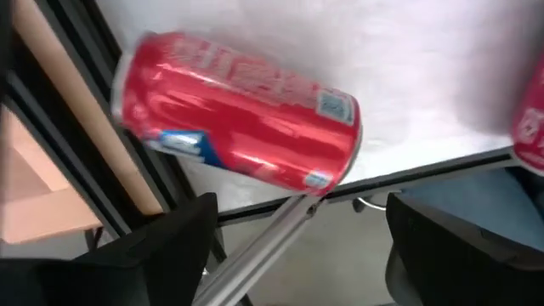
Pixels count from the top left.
The red can seen at (239, 111) is located 5.3 cm from the end effector's fingertips.
